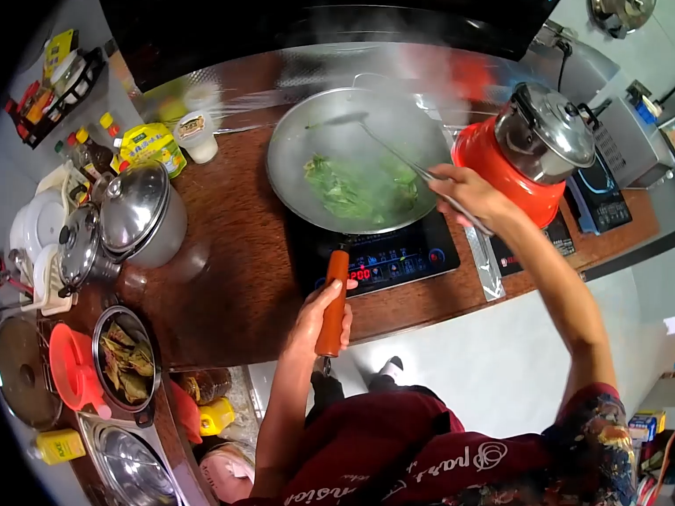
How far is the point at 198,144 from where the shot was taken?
0.560 m

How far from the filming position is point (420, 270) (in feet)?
1.682

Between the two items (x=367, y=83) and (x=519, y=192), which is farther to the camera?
(x=367, y=83)

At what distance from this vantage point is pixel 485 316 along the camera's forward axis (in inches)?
52.61

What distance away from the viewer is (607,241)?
24.55 inches

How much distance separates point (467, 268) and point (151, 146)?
2.693ft

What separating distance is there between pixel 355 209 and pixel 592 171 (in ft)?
2.923

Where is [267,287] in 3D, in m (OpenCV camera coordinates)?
(-0.142, 0.068, 0.534)

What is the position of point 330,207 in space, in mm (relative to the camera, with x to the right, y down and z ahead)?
(-15, -87, 518)

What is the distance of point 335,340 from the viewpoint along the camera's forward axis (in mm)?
338

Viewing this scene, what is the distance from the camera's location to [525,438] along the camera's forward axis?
0.565 ft

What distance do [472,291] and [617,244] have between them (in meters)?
0.801

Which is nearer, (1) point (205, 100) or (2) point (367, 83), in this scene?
(1) point (205, 100)

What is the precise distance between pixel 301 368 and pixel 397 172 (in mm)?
416

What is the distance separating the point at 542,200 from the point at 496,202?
1.537 feet

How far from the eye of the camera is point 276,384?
325 millimetres

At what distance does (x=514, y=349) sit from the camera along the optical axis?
4.111 feet

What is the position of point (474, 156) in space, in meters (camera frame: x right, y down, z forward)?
(0.345, -0.254, 0.603)

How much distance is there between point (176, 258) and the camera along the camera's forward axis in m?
0.556

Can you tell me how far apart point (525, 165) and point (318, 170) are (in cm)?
51.6
